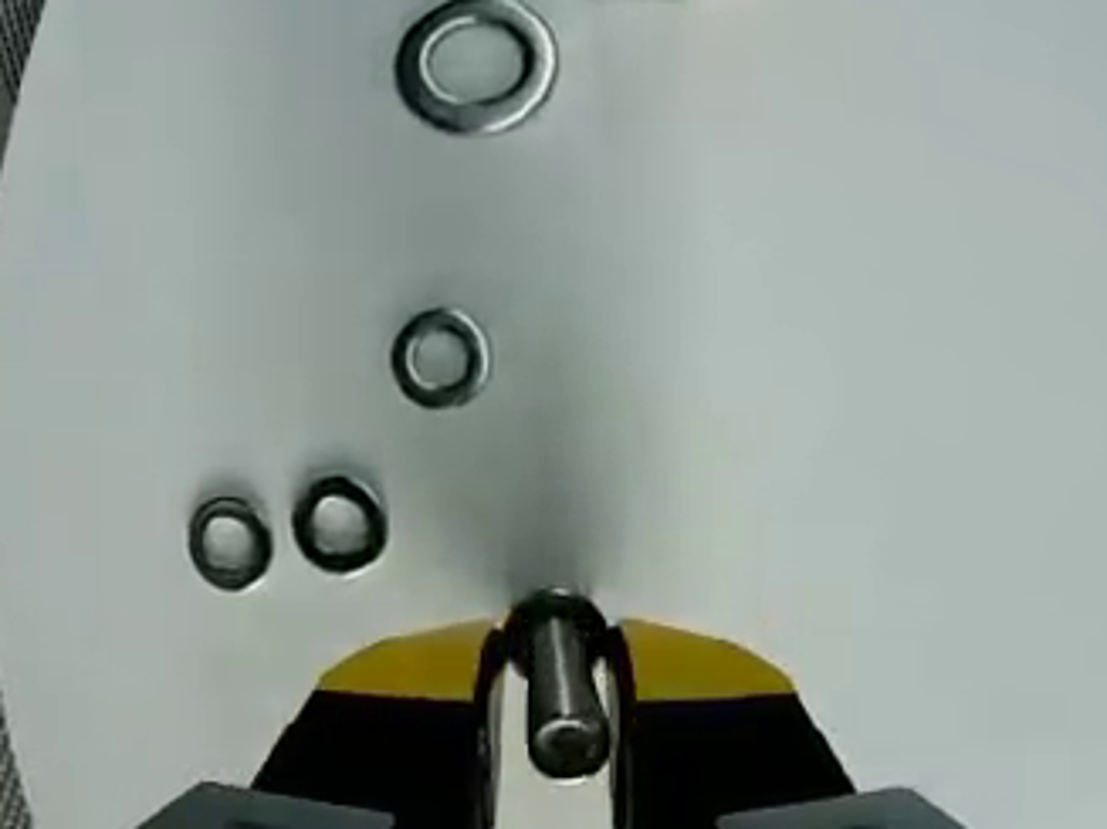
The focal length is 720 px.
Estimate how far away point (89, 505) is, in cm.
13.5
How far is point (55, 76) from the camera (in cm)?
15.9
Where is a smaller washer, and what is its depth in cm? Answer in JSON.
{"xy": [333, 488], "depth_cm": 13.6}
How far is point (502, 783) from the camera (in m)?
0.122
